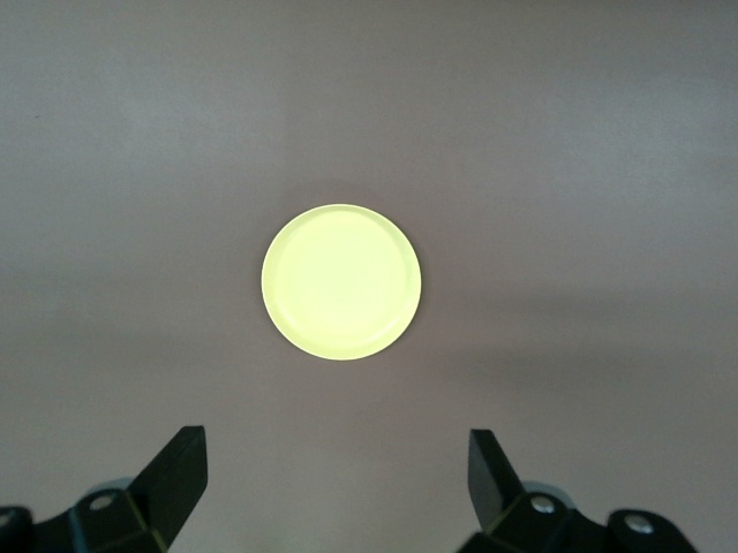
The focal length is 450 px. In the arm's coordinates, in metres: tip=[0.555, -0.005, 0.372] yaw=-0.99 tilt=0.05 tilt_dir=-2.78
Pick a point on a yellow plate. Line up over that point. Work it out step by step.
Yellow plate: pixel (341, 270)
Going straight down, the gripper lands at: (363, 277)
Offset right in the image ~ -0.025 m
Offset up in the image ~ 0.009 m
Image right, in the arm's axes = (cos(yaw), sin(yaw)) = (cos(-0.99), sin(-0.99)) = (0.549, -0.836)
Image up, in the arm's axes = (-sin(yaw), cos(yaw)) = (0.836, 0.549)
Move = offset right * image right + offset up * image up = -0.025 * (0.549, -0.836) + 0.009 * (0.836, 0.549) = (-0.006, 0.026) m
Goal = tip + move = (0.555, -0.005) + (-0.006, 0.026) = (0.549, 0.021) m
Distance to move = sqrt((-0.006)**2 + 0.026**2) = 0.027 m
Lined up before the move (within 0.02 m)? 0.027 >= 0.02, so no
